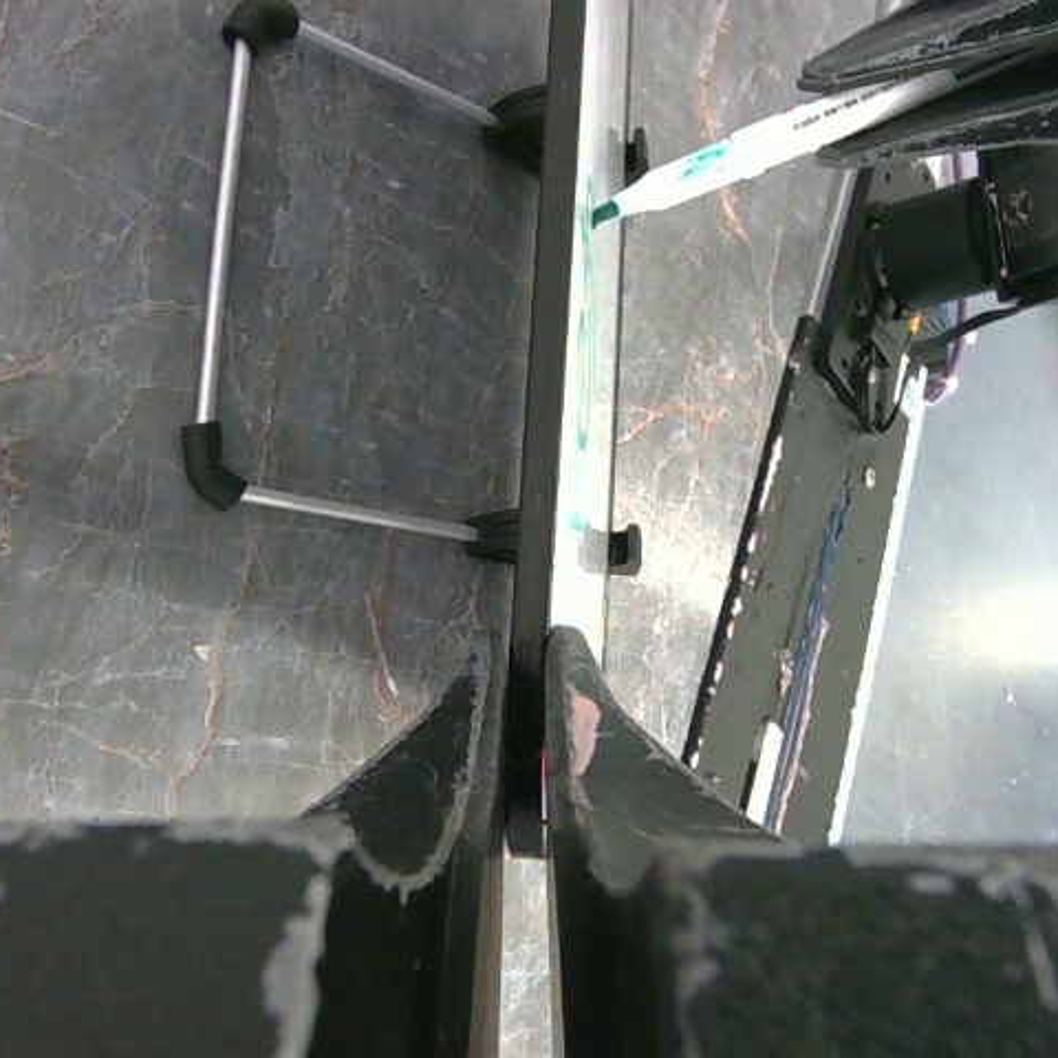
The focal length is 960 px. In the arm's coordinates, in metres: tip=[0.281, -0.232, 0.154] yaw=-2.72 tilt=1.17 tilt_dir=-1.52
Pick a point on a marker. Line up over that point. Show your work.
Marker: pixel (812, 126)
Spot straight below the gripper: (175, 660)
Error right in the picture ≈ 0.064 m
Error up in the picture ≈ 0.106 m
Picture right, in the arm's axes = (cos(yaw), sin(yaw)) = (cos(-2.72), sin(-2.72)) = (-0.912, -0.409)
Picture up, in the arm's axes = (-sin(yaw), cos(yaw)) = (0.409, -0.912)
Move = error right × picture right + error up × picture up = 0.064 × (-0.912, -0.409) + 0.106 × (0.409, -0.912) = (-0.015, -0.123) m
New position = tip + move = (0.281, -0.232) + (-0.015, -0.123) = (0.266, -0.355) m
Distance to move = √((-0.015)² + (-0.123)²) = 0.124 m
Lined up before the move (within 0.02 m)? 0.124 ≥ 0.02, so no
